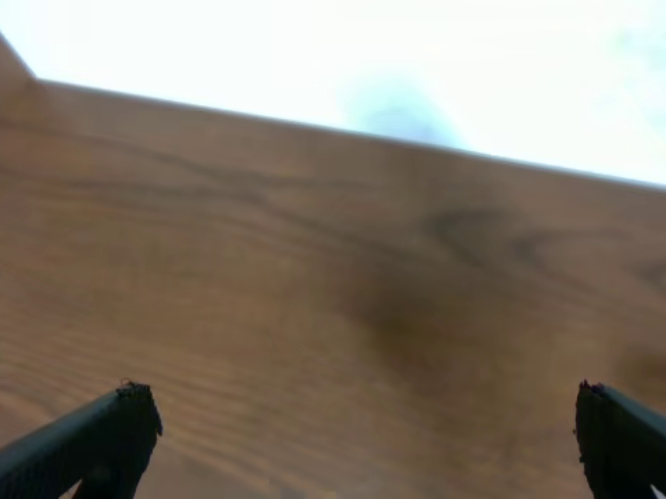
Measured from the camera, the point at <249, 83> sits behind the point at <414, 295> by 81 millimeters.
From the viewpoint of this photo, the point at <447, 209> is 433 millimeters away.
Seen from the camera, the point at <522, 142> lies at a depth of 422 millimeters.
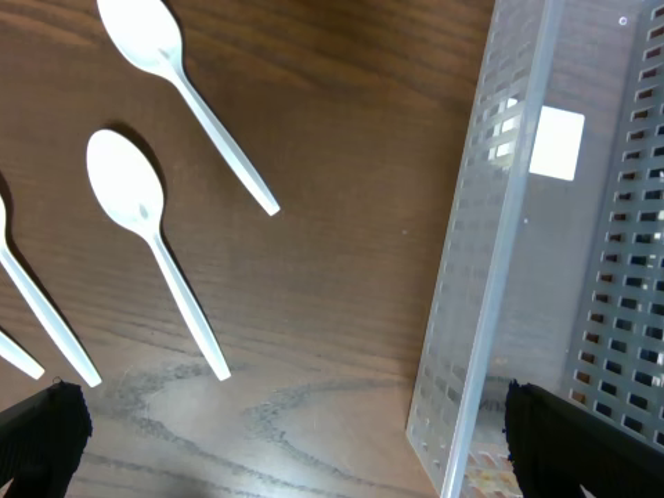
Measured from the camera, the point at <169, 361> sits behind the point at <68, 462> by 190 millimeters.
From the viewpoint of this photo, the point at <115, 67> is 260 millimeters away.
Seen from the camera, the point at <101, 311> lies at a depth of 266 millimeters.
